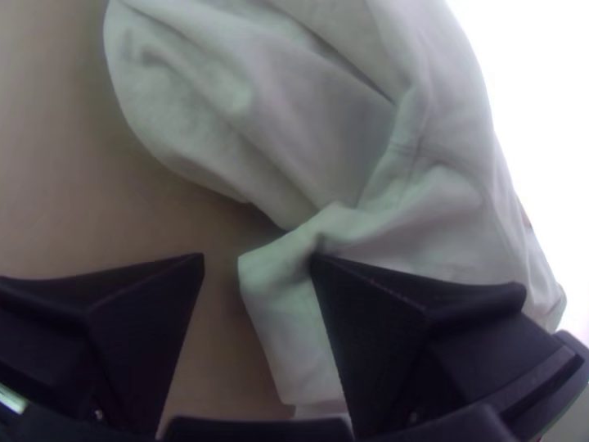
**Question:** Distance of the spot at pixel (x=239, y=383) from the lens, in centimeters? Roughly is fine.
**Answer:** Looks like 12 centimeters.

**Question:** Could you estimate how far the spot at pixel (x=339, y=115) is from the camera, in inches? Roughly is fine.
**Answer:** About 3 inches.

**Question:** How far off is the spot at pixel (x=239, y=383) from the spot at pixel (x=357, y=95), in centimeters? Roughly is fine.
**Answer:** 13 centimeters

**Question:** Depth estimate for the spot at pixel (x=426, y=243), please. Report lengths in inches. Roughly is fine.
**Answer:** The depth is 4 inches.

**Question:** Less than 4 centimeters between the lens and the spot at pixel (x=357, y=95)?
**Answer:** no

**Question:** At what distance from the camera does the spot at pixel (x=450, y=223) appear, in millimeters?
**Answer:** About 96 millimeters.

